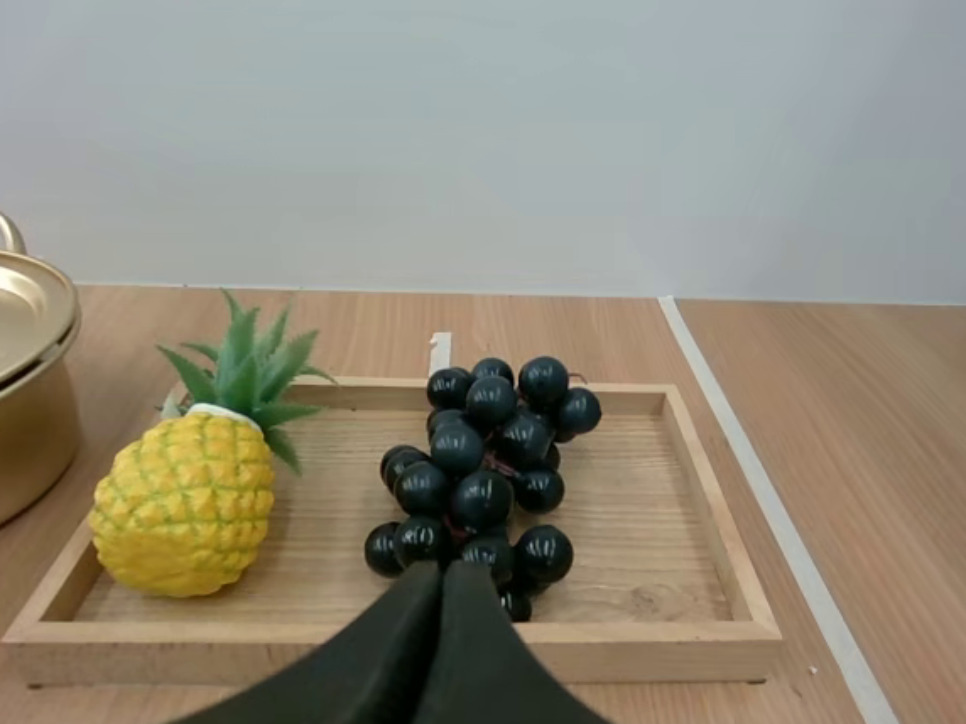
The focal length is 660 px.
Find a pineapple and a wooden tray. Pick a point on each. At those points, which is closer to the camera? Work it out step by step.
Pineapple: at (186, 498), depth ≈ 21.6 cm
Wooden tray: at (659, 603), depth ≈ 25.6 cm
Depths: 21.6 < 25.6
Closer to the camera: pineapple
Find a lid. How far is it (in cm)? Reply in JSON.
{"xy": [24, 296], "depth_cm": 30.4}
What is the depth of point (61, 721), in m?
0.213
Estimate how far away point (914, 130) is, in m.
0.431
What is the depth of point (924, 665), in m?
0.247
